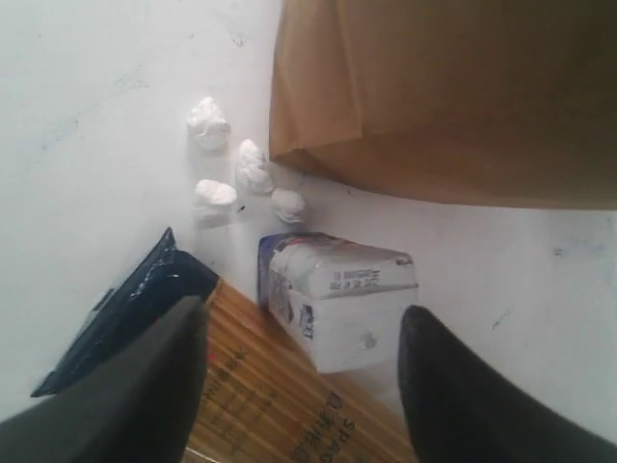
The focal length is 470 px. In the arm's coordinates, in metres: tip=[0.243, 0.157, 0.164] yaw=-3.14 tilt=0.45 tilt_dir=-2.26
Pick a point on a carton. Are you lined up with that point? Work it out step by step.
Carton: pixel (336, 298)
Spot straight below the gripper: (221, 260)
Gap right in the picture ≈ 0.024 m
Gap up in the picture ≈ 0.000 m
Picture right, in the arm's axes = (cos(yaw), sin(yaw)) = (cos(-3.14), sin(-3.14)) = (-1.000, -0.002)
Picture up, in the arm's axes = (-sin(yaw), cos(yaw)) = (0.002, -1.000)
Move = gap right * picture right + gap up * picture up = 0.024 * (-1.000, -0.002) + 0.000 * (0.002, -1.000) = (-0.024, 0.000) m
Goal = tip + move = (0.243, 0.157) + (-0.024, 0.000) = (0.219, 0.157) m
Length of the move = sqrt((-0.024)^2 + 0.000^2) = 0.024 m
Lined up (within 0.02 m)? 0.024 >= 0.02, so no
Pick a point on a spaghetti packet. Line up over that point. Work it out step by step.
Spaghetti packet: pixel (280, 406)
Spot straight below the gripper: (221, 260)
Gap right in the picture ≈ 0.028 m
Gap up in the picture ≈ -0.073 m
Picture right, in the arm's axes = (cos(yaw), sin(yaw)) = (cos(-3.14), sin(-3.14)) = (-1.000, -0.002)
Picture up, in the arm's axes = (-sin(yaw), cos(yaw)) = (0.002, -1.000)
Move = gap right * picture right + gap up * picture up = 0.028 * (-1.000, -0.002) + (-0.073) * (0.002, -1.000) = (-0.028, 0.073) m
Goal = tip + move = (0.243, 0.157) + (-0.028, 0.073) = (0.215, 0.230) m
Length of the move = sqrt((-0.028)^2 + 0.073^2) = 0.078 m
Lined up before the move (within 0.02 m)? 0.078 >= 0.02, so no
